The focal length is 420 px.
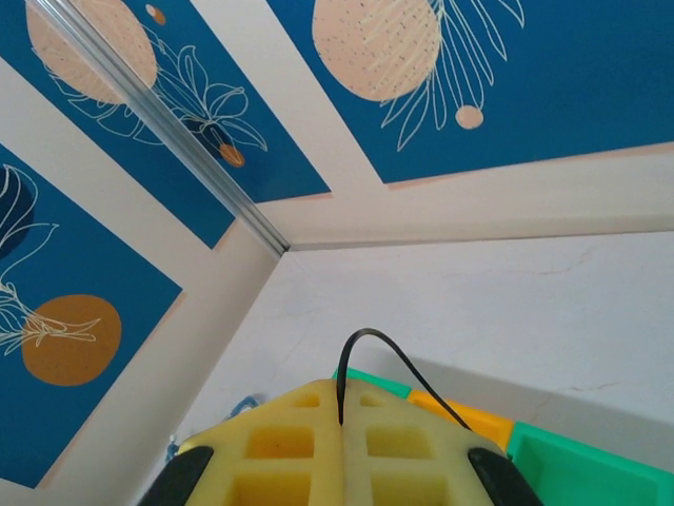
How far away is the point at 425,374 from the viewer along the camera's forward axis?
1.883 ft

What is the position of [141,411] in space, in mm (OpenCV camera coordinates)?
(-382, 314, 812)

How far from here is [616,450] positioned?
40.1cm

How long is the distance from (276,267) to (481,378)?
0.579 meters

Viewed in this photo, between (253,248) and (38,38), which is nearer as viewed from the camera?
(38,38)

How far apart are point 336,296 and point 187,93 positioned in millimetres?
466

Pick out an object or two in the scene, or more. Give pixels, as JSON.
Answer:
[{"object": "black cable", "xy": [368, 332]}]

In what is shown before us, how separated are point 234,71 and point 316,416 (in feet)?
2.252

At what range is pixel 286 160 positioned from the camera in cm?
78.5

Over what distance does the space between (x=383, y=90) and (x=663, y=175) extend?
1.158ft

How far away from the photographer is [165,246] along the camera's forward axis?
854 mm

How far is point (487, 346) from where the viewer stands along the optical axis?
0.551 metres

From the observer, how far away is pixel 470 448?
0.208 feet

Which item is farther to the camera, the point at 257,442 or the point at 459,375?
the point at 459,375

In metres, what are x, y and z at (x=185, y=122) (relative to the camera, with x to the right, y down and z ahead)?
(-0.302, -0.264, 0.836)

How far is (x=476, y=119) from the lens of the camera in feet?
1.748

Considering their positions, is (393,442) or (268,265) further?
(268,265)

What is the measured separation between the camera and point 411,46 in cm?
49.5
